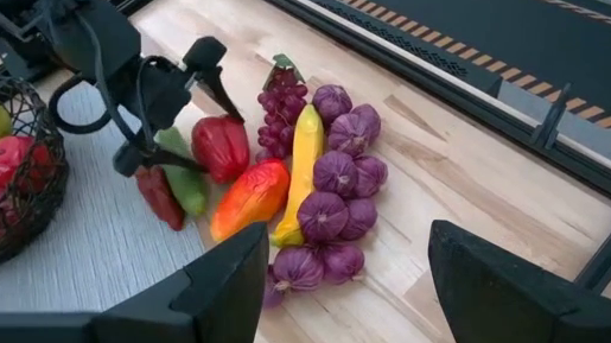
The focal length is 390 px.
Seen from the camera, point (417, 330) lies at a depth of 14.6 in.
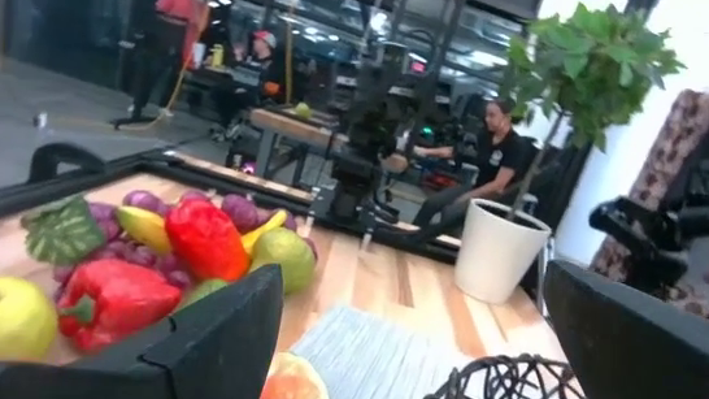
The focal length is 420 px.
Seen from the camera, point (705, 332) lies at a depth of 2.5 in.
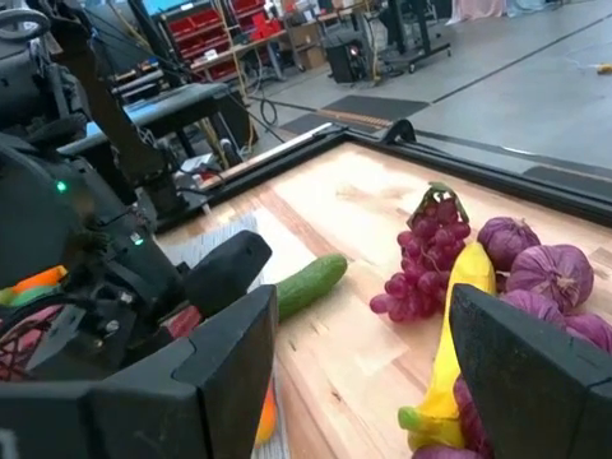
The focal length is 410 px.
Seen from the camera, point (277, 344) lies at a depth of 15.7 in.
